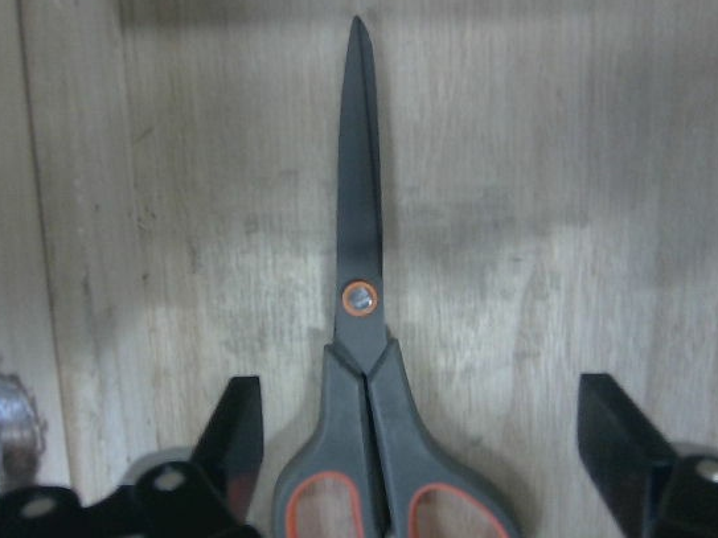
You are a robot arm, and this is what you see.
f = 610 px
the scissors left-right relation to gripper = Left.
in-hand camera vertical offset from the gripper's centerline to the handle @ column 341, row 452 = Down by 1.3 centimetres.
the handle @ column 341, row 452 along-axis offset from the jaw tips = 2.0 centimetres.
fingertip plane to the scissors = 2.3 centimetres.
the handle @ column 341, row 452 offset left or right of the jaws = Left by 2.1 centimetres.
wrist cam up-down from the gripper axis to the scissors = Down by 1.2 centimetres.
